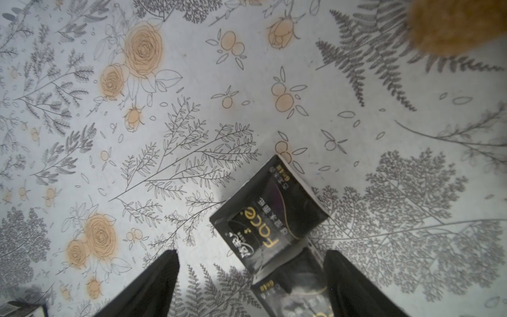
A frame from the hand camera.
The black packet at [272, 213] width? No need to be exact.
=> 6 centimetres
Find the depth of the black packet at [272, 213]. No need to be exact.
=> 11 centimetres
